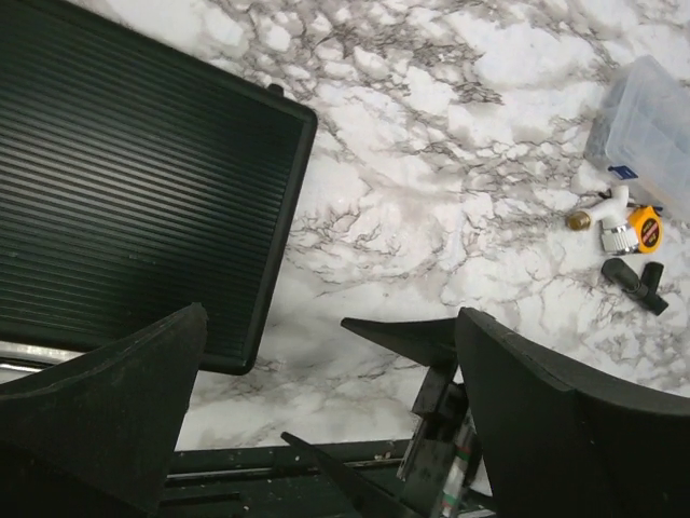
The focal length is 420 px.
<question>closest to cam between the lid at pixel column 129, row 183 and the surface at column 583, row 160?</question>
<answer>the lid at pixel column 129, row 183</answer>
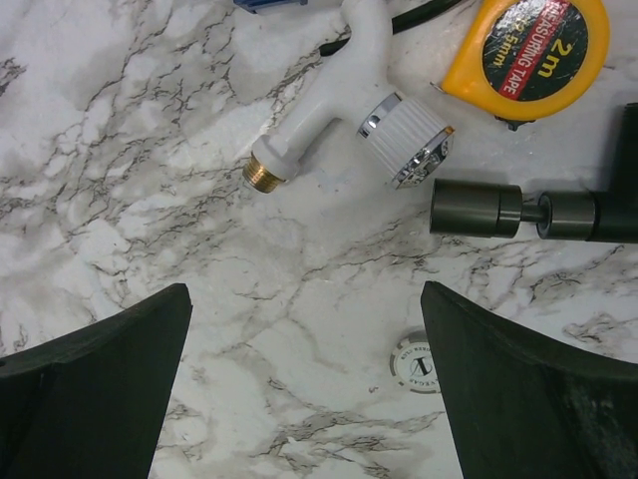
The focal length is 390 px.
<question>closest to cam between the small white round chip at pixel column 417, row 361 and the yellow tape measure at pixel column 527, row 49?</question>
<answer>the yellow tape measure</answer>
